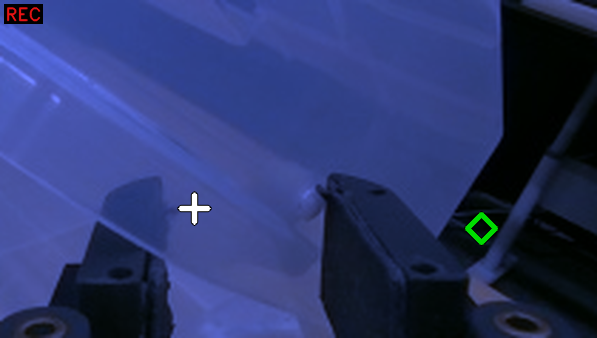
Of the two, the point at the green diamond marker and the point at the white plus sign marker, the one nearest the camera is the point at the white plus sign marker.
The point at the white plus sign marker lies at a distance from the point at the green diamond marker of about 1975mm.
